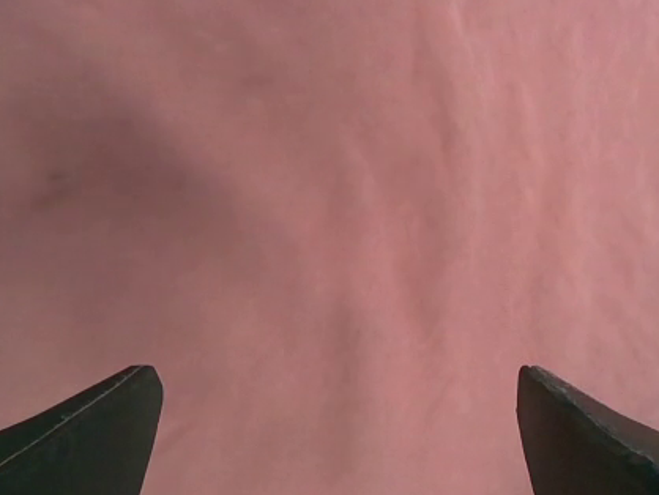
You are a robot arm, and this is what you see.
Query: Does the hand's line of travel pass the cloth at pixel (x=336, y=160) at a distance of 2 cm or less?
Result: yes
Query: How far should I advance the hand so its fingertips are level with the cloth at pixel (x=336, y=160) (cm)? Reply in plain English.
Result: The approach-axis offset between the TCP and the cloth at pixel (x=336, y=160) is 9.7 cm.
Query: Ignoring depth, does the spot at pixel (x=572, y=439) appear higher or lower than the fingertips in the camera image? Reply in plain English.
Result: The spot at pixel (x=572, y=439) is lower in the camera image.
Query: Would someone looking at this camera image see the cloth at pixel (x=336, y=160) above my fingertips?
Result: Yes.
